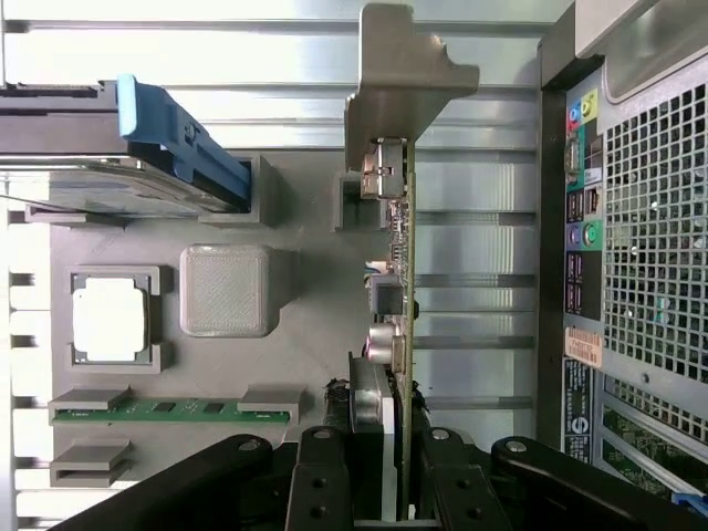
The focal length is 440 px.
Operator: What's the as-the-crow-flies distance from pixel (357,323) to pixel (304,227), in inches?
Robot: Just about 2.7 inches.
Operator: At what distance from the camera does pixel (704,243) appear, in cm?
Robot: It's 15.8 centimetres away.
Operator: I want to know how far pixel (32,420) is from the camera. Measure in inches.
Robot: Approximately 11.1 inches.
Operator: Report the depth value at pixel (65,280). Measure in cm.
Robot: Roughly 25.9 centimetres.
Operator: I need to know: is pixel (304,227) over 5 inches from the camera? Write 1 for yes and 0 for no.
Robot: 1
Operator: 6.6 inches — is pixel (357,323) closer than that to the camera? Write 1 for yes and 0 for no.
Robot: 0
